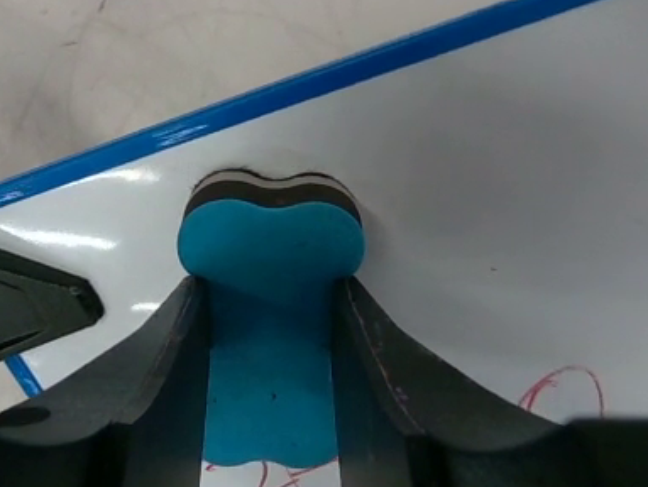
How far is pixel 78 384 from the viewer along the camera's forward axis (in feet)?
0.280

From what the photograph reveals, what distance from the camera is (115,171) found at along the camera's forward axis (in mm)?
153

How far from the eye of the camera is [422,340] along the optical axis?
17.3cm

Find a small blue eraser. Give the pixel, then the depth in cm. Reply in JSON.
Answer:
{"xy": [271, 246], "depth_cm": 13.9}

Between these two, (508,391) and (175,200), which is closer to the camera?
(175,200)

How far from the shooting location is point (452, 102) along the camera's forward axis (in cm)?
14.2

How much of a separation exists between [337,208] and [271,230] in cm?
1.4

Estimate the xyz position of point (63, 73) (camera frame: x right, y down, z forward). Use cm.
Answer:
(-14.2, -9.2, 34.5)

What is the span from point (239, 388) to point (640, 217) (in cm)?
10.0

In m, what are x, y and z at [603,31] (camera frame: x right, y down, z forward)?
(0.056, -0.043, 0.134)

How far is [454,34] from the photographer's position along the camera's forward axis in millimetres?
135

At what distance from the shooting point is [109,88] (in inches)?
13.26

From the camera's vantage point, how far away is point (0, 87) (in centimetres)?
35.5

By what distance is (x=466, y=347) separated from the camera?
17.3 cm

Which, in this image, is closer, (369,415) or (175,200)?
(369,415)

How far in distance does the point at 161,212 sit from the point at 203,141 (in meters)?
0.022

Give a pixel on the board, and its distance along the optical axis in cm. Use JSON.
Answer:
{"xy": [630, 191], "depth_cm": 15.0}

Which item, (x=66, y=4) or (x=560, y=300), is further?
(x=66, y=4)

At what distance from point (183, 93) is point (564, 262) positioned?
0.223 m
